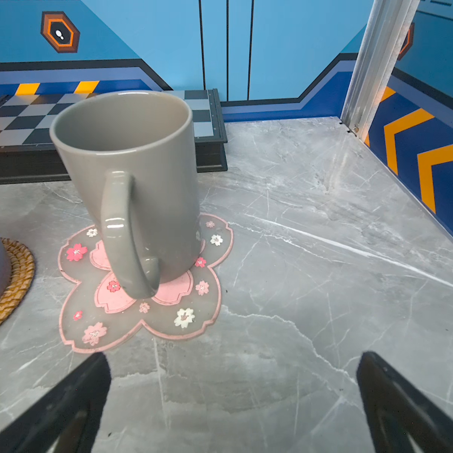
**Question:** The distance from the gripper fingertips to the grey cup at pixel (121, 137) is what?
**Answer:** approximately 17 centimetres

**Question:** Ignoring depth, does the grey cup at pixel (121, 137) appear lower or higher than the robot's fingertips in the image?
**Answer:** higher

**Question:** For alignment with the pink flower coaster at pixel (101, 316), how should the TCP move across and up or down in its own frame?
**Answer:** left 10 centimetres, down 6 centimetres

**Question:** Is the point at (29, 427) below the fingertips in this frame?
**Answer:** yes

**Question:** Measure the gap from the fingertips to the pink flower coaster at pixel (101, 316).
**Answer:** approximately 14 centimetres

